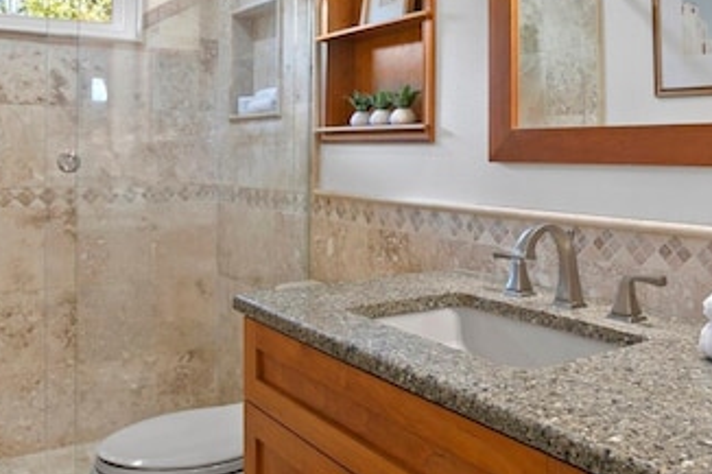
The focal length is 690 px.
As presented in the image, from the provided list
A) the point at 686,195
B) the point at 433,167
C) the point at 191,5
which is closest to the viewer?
the point at 686,195

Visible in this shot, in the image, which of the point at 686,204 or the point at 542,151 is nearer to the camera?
the point at 686,204

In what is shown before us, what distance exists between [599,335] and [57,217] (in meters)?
2.18

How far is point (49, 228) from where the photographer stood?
2.74 metres

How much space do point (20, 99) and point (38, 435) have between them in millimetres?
1278

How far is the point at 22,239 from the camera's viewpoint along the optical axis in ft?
8.92

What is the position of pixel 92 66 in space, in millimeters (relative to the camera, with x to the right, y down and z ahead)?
(-823, -541, 2167)

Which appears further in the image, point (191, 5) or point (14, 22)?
point (14, 22)

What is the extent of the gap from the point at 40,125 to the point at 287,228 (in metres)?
1.09

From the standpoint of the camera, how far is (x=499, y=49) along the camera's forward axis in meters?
1.59

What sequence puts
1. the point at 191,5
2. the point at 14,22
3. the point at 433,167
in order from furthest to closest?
the point at 14,22, the point at 191,5, the point at 433,167

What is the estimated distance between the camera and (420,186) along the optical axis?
192cm

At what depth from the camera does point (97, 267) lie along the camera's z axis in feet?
7.49

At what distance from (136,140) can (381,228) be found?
0.85 metres

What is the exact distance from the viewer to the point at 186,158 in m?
2.32

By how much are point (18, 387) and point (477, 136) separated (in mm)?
2042

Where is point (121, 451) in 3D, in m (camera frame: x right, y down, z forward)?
(-0.59, 0.53, 1.86)

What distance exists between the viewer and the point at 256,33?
236 centimetres

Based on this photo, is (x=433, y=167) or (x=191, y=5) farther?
(x=191, y=5)

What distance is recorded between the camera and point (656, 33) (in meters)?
1.27

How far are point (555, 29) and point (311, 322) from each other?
2.68ft

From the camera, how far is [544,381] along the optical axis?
0.94 m

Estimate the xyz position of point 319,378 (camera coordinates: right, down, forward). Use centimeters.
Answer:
(-6, 24, 126)
